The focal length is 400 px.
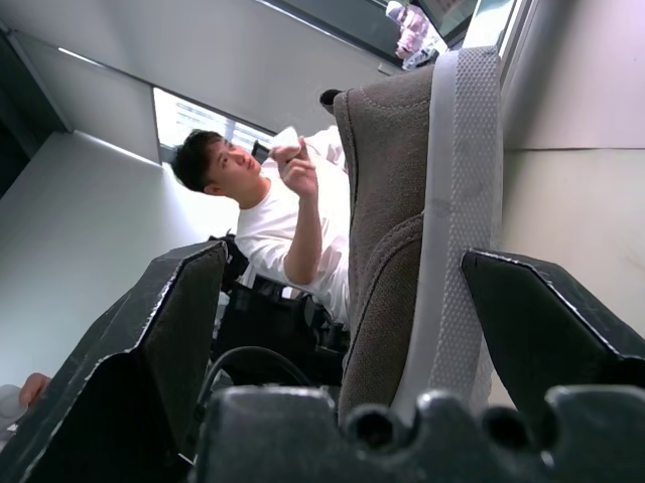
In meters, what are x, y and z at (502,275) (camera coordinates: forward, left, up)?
(0.085, -0.039, -0.008)

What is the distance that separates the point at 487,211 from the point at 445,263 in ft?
0.059

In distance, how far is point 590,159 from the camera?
0.314 meters

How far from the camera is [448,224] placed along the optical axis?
11.0 cm

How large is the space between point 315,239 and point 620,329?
34.19 inches

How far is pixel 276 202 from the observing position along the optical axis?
1.098m

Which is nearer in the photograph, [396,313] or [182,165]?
[396,313]

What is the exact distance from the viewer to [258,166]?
1.100 m

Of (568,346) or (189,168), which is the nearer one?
(568,346)

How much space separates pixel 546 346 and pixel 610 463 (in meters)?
0.027

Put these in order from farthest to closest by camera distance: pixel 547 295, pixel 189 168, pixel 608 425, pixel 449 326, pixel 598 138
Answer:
pixel 189 168, pixel 598 138, pixel 449 326, pixel 547 295, pixel 608 425

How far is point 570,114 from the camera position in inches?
13.68

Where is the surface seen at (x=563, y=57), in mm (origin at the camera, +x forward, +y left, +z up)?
(377, -233, 174)

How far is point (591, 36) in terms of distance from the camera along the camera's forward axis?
1.162 feet

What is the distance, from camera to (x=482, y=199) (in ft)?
0.360

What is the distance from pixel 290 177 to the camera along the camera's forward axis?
2.731ft

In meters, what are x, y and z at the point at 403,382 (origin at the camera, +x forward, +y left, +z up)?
(0.117, -0.025, -0.042)

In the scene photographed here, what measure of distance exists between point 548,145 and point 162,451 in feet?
1.294

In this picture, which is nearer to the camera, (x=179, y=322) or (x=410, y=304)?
(x=179, y=322)

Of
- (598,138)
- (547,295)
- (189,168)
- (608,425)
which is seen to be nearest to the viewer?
(608,425)

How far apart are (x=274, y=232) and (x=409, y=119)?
946 mm

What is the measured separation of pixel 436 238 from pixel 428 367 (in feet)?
0.116

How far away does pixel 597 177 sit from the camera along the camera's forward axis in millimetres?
303
